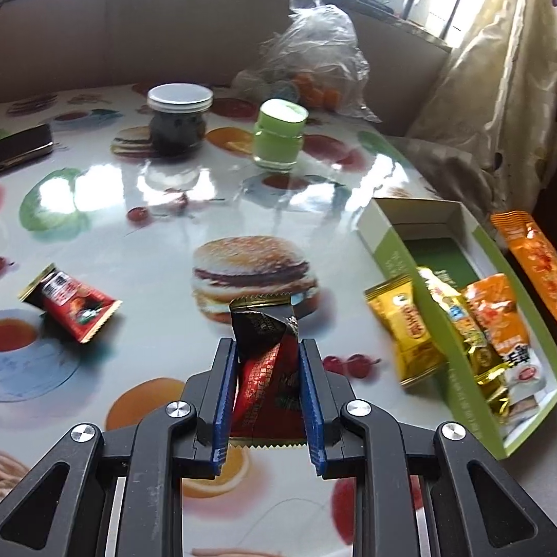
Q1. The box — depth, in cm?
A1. 20.2 cm

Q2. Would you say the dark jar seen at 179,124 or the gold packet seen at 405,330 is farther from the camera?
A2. the dark jar

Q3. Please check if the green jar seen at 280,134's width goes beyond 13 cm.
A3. no

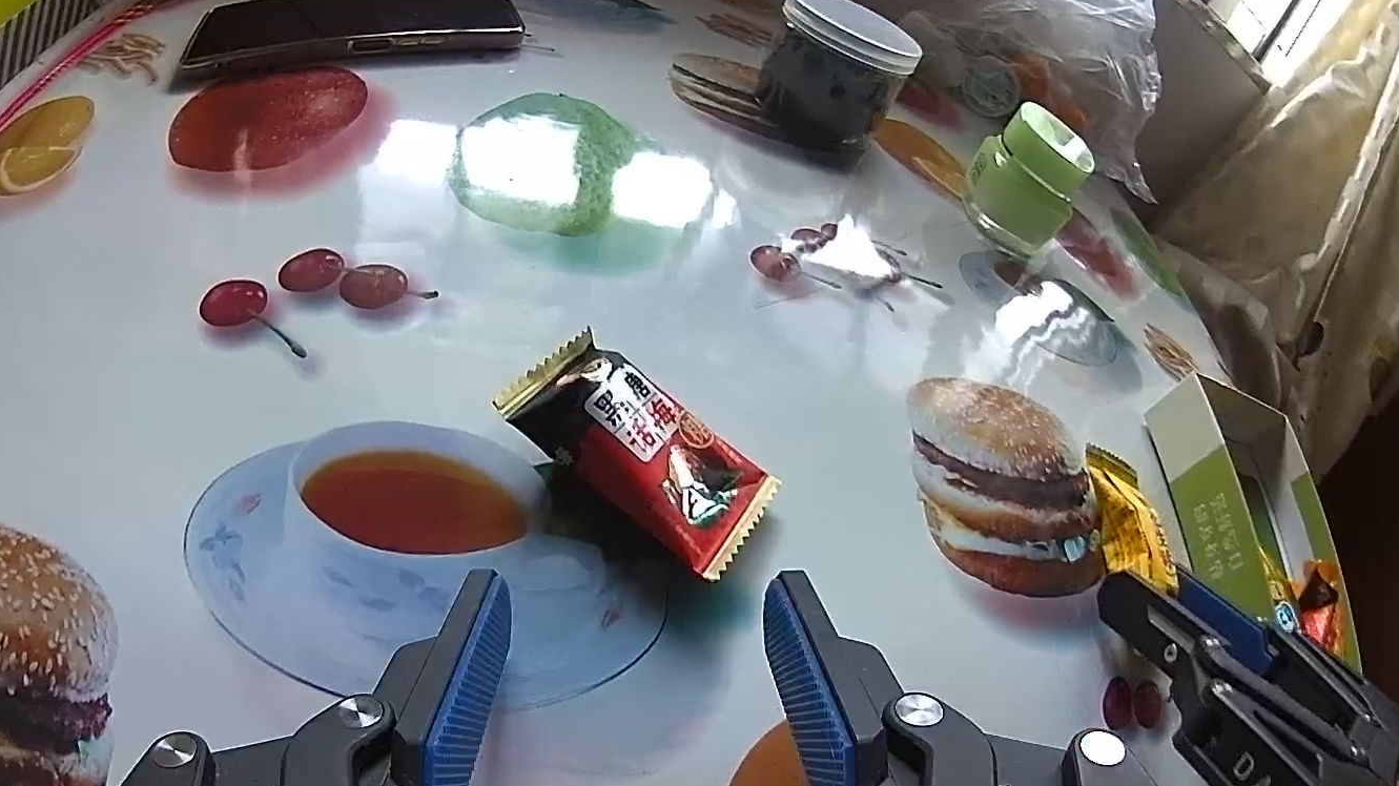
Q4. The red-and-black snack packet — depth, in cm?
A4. 14.0 cm

